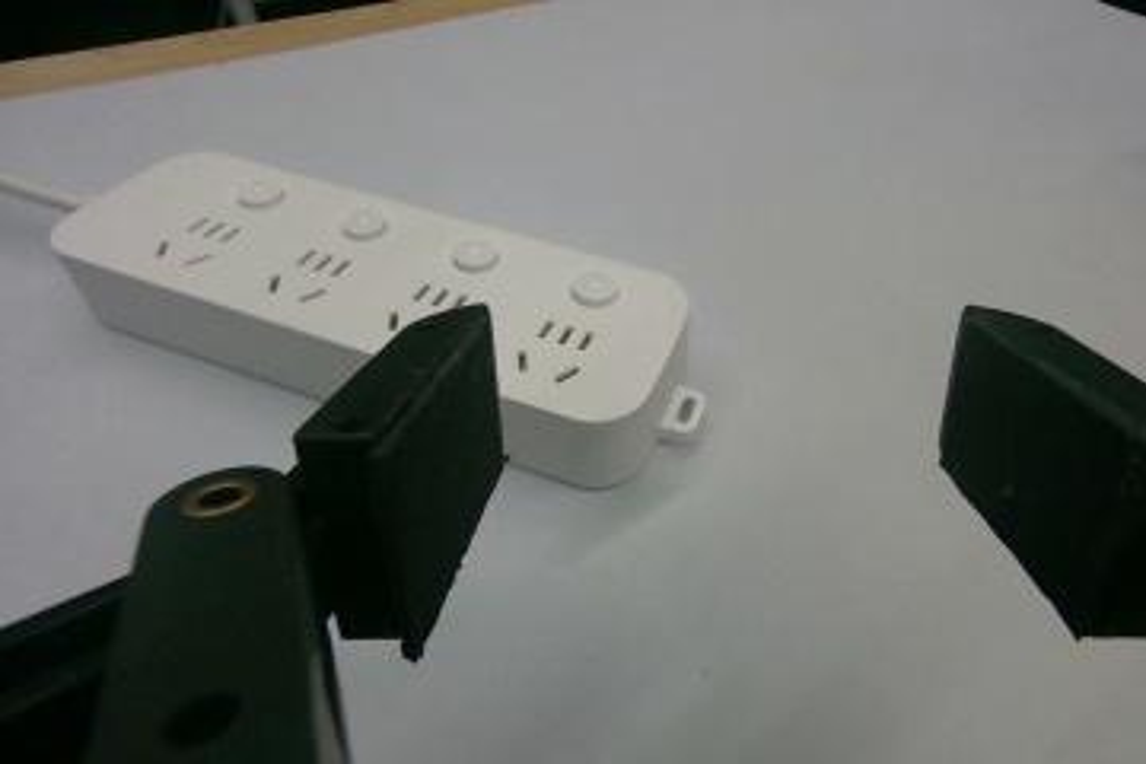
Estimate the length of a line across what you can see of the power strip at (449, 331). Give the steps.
True size: about 21.8 cm
Edges: (58, 223), (705, 403)
Size in pixels = sqrt((705 - 58)^2 + (403 - 223)^2) = 672 px
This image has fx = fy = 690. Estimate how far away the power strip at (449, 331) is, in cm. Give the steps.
Distance = focal length * true size / size in pixels = 690 * 21.8 / 672 = 22.4 cm
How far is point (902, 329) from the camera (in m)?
0.27
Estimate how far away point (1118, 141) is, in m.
0.39
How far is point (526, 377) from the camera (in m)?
0.20
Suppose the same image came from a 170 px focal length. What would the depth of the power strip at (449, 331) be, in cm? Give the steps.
Distance = focal length * true size / size in pixels = 170 * 21.8 / 672 = 5.5 cm
